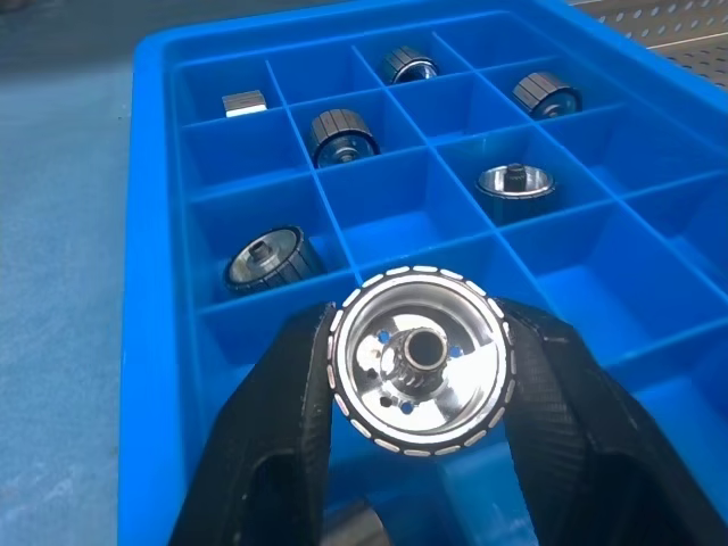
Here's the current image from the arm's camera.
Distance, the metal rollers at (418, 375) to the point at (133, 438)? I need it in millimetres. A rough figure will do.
62
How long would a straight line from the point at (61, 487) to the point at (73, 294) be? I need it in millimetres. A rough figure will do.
86
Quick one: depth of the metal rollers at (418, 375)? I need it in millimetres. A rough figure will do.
87
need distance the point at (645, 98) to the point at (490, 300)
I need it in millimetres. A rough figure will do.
173
